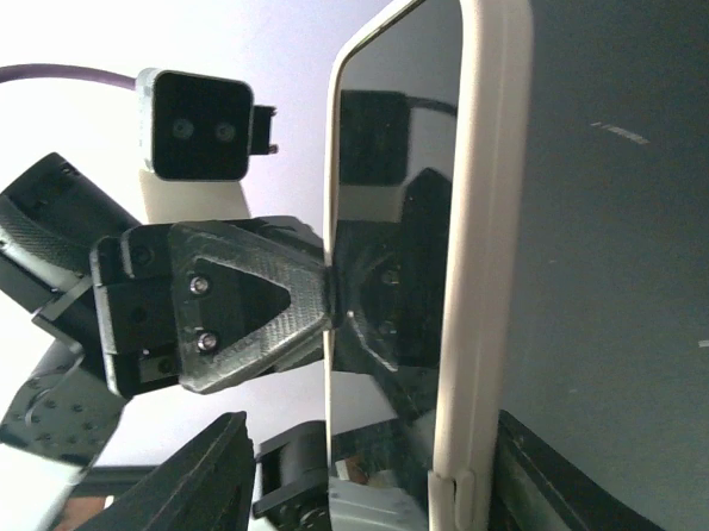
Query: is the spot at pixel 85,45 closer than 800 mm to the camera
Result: yes
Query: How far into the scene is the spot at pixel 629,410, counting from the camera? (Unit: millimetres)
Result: approx. 223 mm
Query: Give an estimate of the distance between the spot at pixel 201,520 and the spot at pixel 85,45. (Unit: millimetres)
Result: approx. 597 mm
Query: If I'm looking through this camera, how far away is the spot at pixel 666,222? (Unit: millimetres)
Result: approx. 212 mm
